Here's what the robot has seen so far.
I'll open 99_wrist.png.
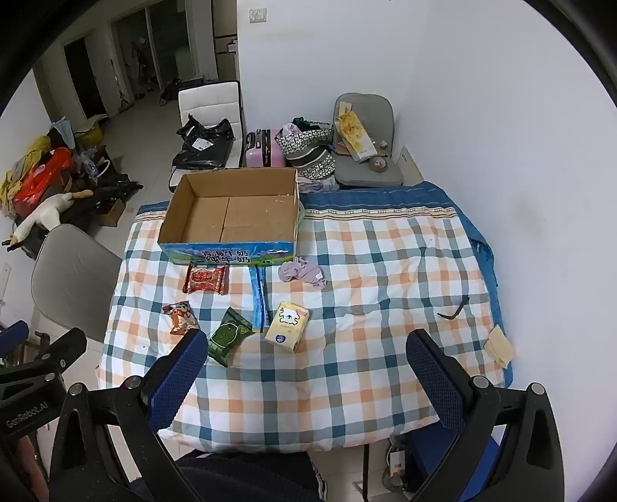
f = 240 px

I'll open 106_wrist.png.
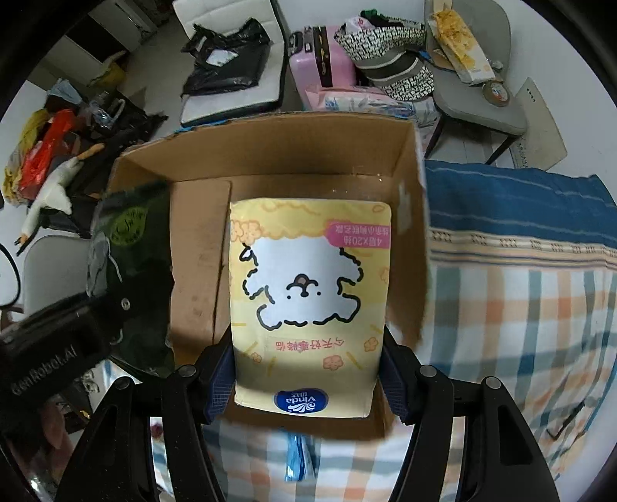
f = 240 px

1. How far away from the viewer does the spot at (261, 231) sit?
3.4 inches
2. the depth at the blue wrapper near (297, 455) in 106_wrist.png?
8.3 inches
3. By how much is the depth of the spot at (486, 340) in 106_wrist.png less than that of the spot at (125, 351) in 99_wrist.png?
11.5 inches
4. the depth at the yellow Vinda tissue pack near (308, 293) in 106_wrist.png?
3.4 inches
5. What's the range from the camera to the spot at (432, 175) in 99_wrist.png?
40.1 inches
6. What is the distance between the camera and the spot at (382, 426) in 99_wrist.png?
18.2 inches
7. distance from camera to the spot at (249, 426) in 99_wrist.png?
17.7 inches
